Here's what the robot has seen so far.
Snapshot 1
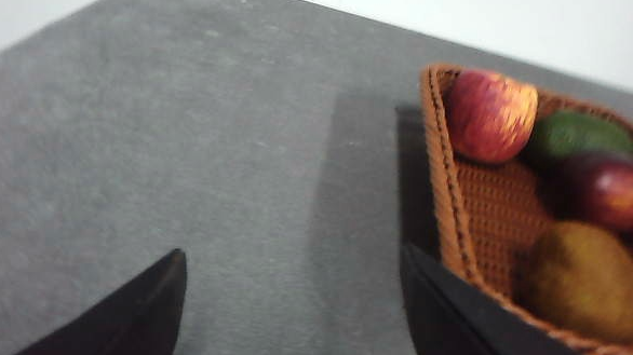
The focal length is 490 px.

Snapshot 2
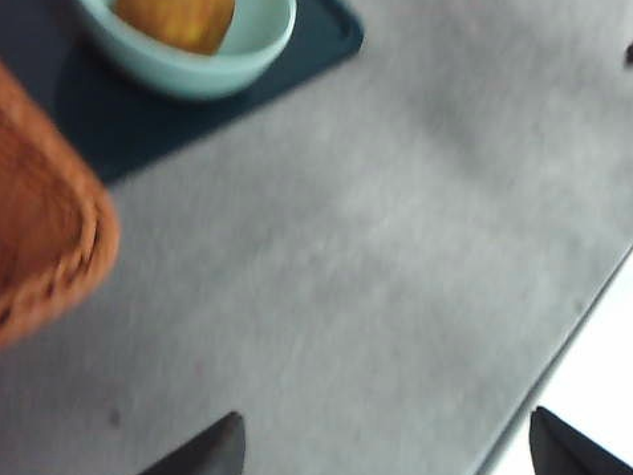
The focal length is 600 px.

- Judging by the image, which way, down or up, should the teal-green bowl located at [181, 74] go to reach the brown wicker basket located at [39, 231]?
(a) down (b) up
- a
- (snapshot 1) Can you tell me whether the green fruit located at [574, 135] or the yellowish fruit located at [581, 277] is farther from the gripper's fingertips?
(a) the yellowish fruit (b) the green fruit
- b
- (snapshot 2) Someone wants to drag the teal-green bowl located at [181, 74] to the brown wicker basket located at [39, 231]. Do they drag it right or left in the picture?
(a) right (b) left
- b
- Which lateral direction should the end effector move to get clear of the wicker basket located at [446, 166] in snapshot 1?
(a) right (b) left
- b
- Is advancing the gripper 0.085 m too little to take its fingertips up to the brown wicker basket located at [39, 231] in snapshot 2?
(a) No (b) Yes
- b
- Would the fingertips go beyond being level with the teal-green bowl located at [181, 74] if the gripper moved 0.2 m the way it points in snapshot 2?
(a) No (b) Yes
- a
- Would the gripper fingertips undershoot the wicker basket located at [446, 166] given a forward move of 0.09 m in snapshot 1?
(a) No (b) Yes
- b
